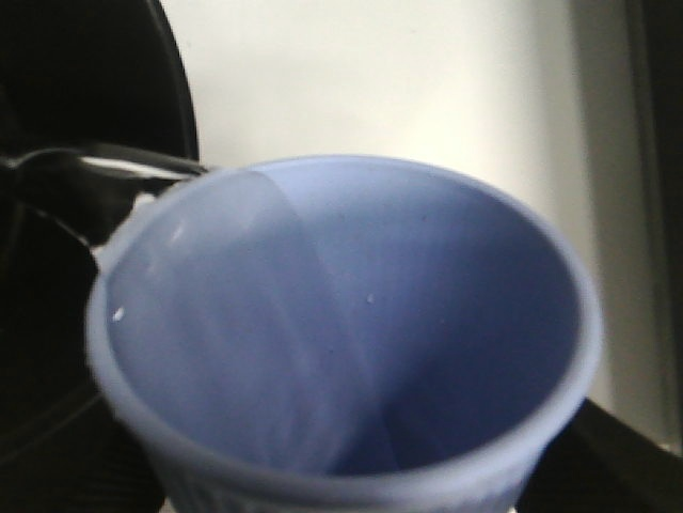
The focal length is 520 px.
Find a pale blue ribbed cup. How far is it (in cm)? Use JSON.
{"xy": [326, 333], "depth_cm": 14.6}
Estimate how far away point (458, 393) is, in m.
0.131
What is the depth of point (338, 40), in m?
0.368
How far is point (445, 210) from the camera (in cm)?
12.9
